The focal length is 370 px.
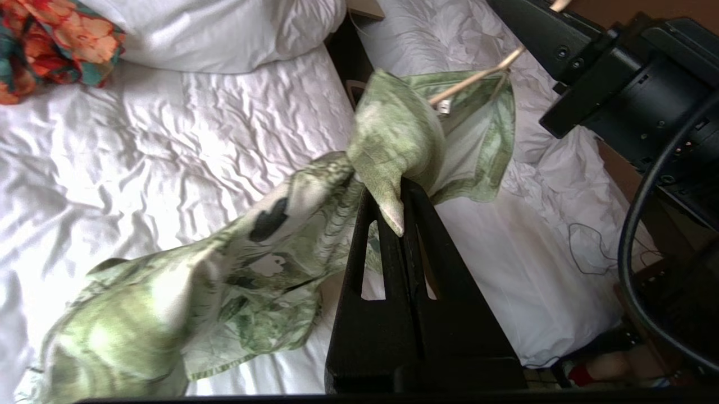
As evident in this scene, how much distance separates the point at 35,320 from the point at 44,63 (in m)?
0.432

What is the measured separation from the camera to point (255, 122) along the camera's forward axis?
85.9cm

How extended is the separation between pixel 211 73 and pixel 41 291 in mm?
578

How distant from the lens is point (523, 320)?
121.2 centimetres

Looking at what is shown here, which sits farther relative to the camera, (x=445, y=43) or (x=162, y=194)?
(x=445, y=43)

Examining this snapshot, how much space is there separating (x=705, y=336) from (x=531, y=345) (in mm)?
461

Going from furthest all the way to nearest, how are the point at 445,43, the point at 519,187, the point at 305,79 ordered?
the point at 445,43
the point at 519,187
the point at 305,79

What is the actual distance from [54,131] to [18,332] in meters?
0.345

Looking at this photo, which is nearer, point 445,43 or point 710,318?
point 710,318

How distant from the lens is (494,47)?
5.126ft

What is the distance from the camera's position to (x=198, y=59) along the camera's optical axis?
813 mm

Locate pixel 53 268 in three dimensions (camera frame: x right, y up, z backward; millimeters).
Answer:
(-452, -92, -527)

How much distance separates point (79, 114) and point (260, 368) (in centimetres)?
56.8

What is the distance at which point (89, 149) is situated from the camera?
639 millimetres

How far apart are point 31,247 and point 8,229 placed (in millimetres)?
40

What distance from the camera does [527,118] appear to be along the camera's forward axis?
4.177 feet

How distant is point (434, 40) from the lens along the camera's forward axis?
1583 mm

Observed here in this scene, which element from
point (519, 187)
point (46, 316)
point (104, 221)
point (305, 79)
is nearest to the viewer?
point (46, 316)

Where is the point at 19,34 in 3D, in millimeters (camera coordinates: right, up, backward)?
(-552, 279, -583)

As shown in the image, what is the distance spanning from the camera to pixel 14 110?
61.1 centimetres

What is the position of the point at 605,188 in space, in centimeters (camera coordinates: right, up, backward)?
(95.4, 7.1, -139.2)

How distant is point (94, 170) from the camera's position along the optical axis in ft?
2.056

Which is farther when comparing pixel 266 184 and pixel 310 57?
pixel 310 57
